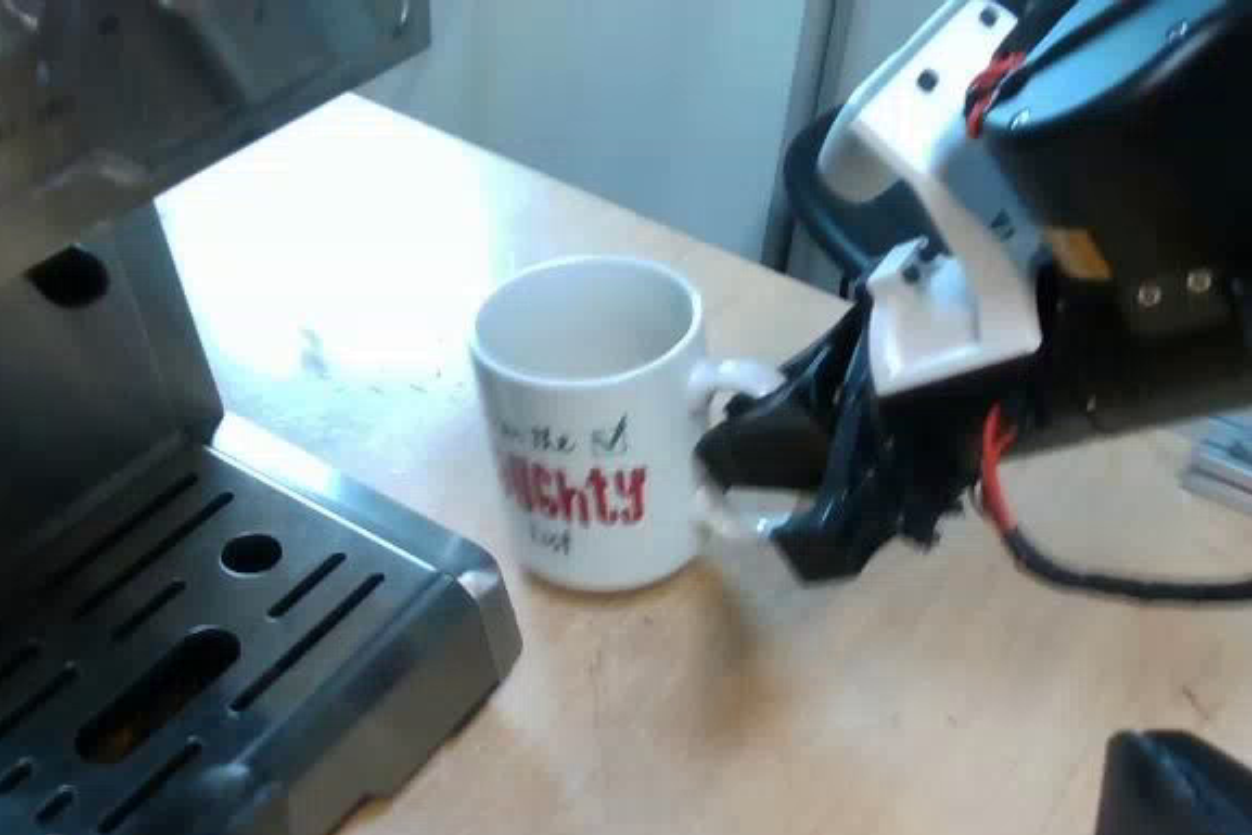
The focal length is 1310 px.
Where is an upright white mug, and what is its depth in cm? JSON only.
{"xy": [589, 434], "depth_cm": 42.6}
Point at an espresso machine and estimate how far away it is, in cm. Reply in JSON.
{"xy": [72, 434], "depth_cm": 41.2}
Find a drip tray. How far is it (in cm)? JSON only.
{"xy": [159, 651], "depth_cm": 39.1}
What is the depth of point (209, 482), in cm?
44.2
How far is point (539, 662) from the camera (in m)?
0.476
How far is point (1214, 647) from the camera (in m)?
0.513
